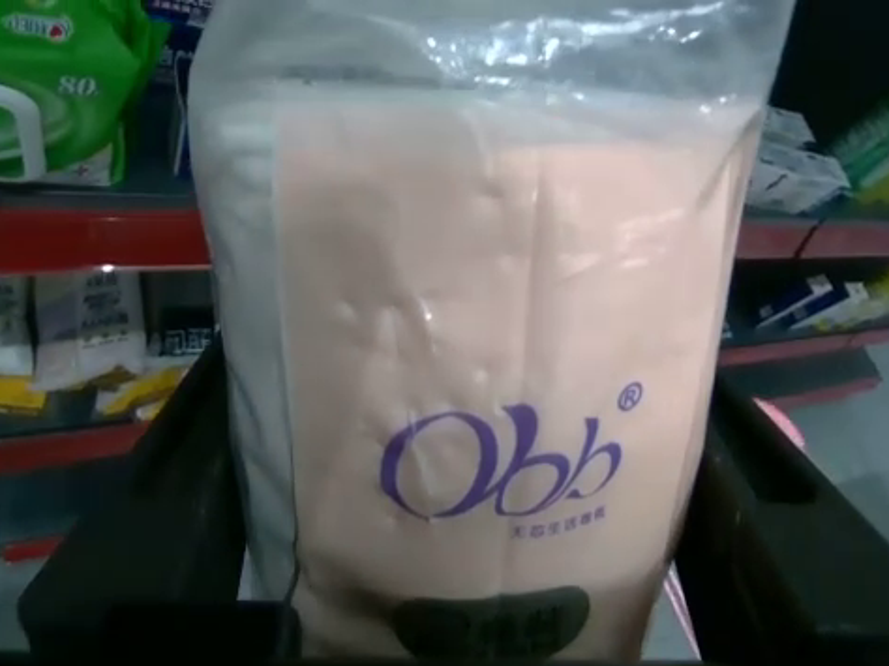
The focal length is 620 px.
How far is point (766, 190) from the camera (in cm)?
60.8
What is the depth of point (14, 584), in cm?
99.4
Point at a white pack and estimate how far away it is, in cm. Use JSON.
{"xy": [89, 301], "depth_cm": 65.8}
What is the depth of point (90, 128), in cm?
29.5
